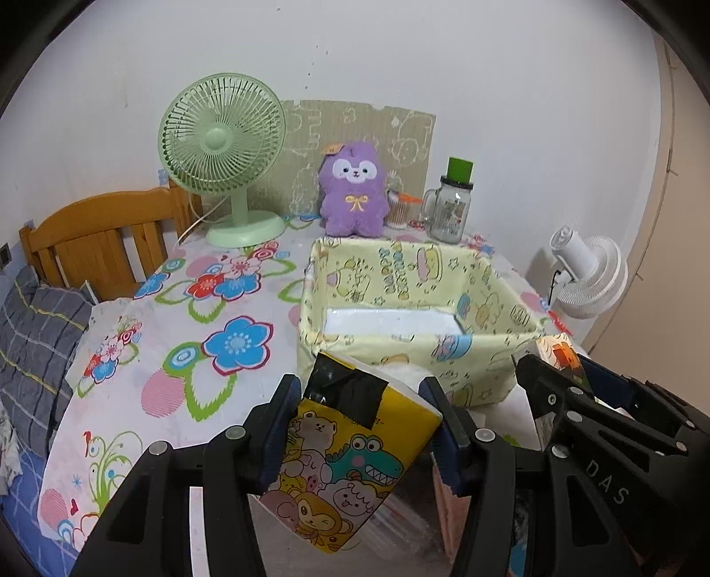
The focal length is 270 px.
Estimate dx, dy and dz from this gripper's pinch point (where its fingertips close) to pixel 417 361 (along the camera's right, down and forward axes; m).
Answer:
(0.040, -0.001, 0.046)

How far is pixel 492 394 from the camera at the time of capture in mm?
227

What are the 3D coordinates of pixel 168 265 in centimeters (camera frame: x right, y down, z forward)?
(-34.2, -8.1, 40.3)

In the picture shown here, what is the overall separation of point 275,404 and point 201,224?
628mm

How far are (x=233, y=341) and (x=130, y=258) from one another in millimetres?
660

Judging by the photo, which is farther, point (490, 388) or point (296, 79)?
point (296, 79)

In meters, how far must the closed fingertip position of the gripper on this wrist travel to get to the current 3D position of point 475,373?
0.117

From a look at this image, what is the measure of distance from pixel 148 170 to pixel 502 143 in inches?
36.16

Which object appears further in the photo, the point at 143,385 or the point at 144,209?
the point at 144,209

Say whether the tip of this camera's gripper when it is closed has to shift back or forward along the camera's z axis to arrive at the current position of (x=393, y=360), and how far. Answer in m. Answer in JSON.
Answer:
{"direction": "forward", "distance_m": 0.041}

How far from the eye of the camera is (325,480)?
0.285ft

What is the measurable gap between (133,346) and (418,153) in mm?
670

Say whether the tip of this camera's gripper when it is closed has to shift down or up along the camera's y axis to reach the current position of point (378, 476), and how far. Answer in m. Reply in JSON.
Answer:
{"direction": "down", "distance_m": 0.024}

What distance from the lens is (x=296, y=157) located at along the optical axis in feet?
1.783

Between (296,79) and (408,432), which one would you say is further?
(296,79)

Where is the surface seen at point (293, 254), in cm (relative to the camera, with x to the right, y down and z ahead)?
(-11.2, -9.5, 45.7)

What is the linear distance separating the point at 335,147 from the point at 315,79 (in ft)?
0.582

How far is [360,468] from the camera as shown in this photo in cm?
8.5

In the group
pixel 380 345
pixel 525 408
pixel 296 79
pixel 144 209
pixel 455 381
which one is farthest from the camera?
pixel 144 209

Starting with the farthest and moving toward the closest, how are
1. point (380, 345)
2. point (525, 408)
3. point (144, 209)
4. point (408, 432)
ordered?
1. point (144, 209)
2. point (525, 408)
3. point (380, 345)
4. point (408, 432)

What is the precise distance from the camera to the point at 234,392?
23.4 centimetres

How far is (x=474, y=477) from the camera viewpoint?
63mm

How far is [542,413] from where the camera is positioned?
0.116 m

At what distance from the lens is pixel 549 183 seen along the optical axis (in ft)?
2.004

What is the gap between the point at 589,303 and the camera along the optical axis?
561mm

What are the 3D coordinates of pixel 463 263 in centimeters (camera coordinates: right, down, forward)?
(12.6, -5.6, 30.6)

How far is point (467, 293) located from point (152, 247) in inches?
29.78
